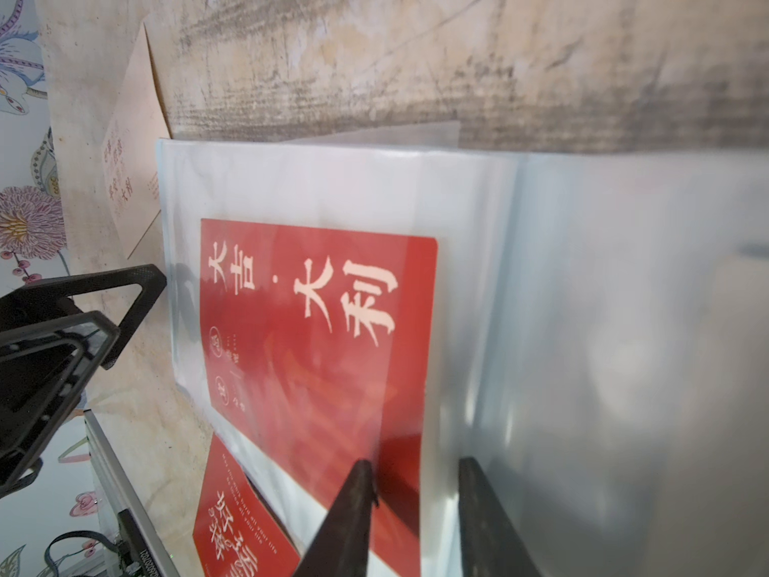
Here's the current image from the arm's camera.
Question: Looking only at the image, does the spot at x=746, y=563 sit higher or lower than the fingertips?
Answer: lower

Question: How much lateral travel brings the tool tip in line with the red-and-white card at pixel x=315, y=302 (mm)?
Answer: 32 left

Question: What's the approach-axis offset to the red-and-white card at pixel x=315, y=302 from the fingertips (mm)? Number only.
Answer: 31

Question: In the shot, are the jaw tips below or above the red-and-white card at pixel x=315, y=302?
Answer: below

